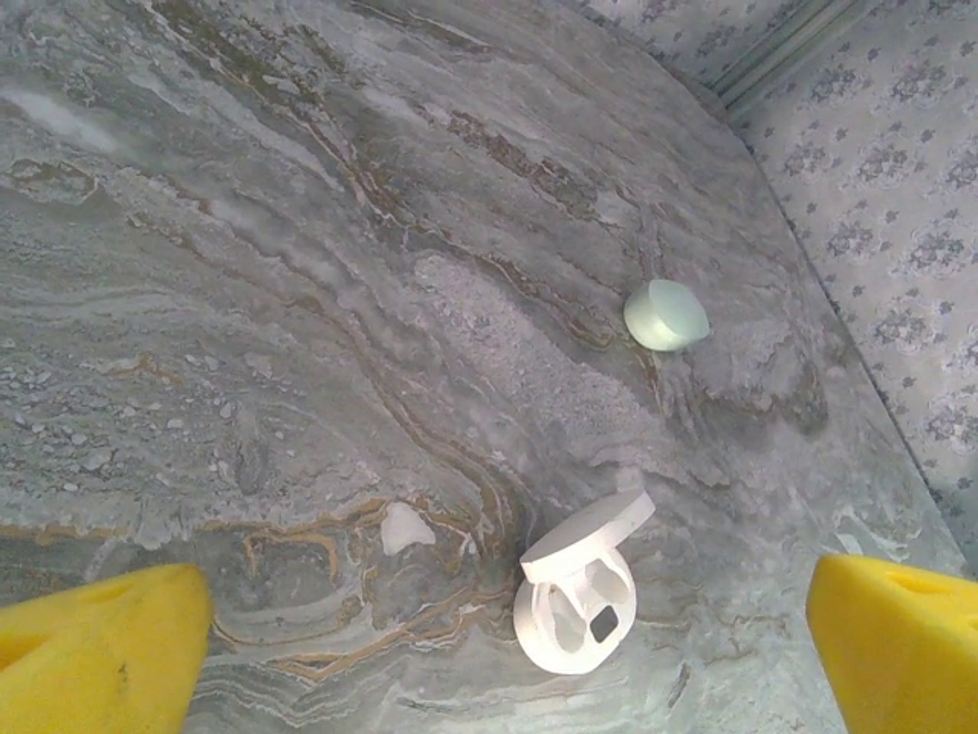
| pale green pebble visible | true |
